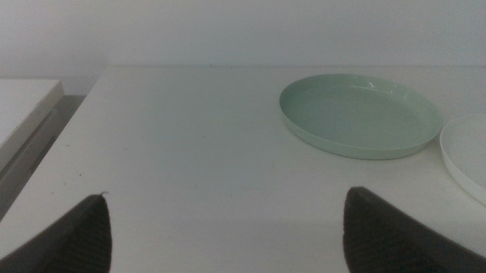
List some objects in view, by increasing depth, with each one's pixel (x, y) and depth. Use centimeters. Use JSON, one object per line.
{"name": "white round plate", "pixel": [462, 140], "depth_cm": 43.3}
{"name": "light green round tray", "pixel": [346, 115], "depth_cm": 47.8}

